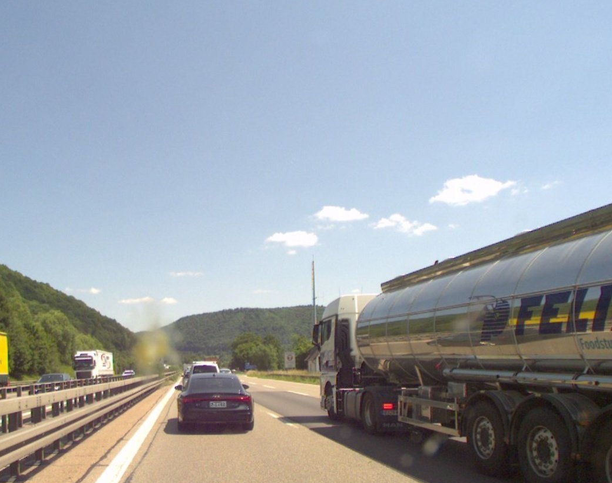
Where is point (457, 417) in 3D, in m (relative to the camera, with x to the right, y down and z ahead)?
(3.03, 3.60, 12.21)

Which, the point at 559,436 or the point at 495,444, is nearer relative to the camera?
the point at 559,436

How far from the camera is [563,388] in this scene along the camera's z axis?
26.4 ft

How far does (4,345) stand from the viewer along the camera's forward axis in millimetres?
30833

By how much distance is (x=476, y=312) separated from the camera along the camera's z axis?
30.2ft

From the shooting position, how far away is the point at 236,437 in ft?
39.0

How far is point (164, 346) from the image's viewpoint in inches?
2750

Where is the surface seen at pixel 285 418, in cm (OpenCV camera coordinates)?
(-63, 517, 1673)

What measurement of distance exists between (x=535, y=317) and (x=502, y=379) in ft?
3.94

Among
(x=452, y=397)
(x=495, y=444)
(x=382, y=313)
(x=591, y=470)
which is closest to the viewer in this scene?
(x=591, y=470)

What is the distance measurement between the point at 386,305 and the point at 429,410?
9.45 ft

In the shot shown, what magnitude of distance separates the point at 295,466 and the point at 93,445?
14.9 feet

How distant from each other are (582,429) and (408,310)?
17.7 ft

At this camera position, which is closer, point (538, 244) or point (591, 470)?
point (591, 470)

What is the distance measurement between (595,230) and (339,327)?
29.4ft

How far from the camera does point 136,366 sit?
41.5 m

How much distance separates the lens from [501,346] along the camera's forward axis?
27.8ft

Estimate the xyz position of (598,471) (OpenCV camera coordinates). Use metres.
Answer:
(2.89, 2.33, 6.23)

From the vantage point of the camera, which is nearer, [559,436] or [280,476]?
[559,436]

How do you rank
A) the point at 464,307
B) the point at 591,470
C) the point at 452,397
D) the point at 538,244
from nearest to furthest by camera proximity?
the point at 591,470 → the point at 538,244 → the point at 464,307 → the point at 452,397

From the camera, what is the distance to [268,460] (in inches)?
352

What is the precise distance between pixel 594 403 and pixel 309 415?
40.1 ft

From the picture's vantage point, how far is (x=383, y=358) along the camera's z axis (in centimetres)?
1326
